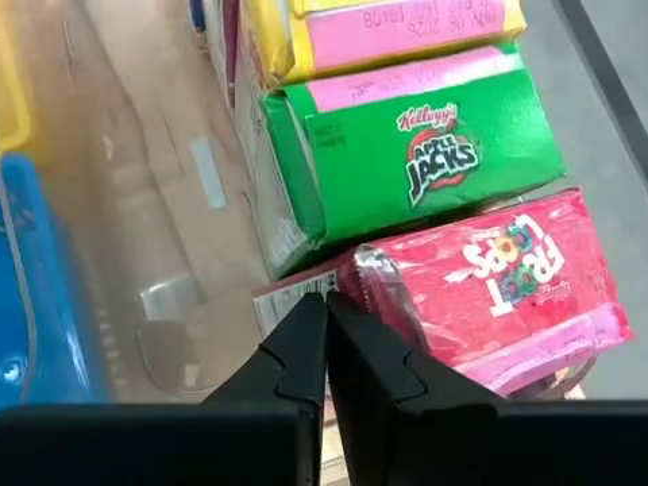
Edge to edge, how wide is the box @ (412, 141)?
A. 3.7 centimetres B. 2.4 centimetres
A

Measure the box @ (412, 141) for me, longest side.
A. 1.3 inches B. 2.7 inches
B

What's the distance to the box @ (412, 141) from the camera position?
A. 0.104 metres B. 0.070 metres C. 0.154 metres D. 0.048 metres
A

